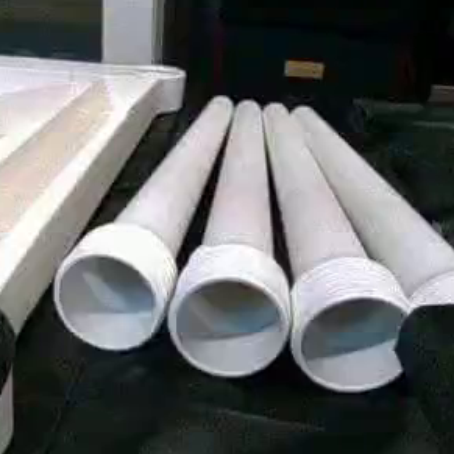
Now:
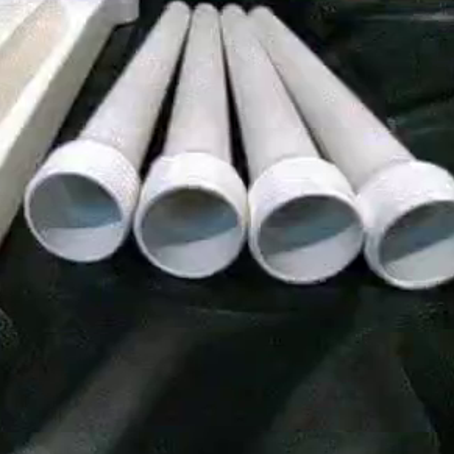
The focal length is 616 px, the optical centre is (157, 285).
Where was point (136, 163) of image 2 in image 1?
[174, 251]
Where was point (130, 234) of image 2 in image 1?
[163, 325]
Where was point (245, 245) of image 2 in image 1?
[287, 346]
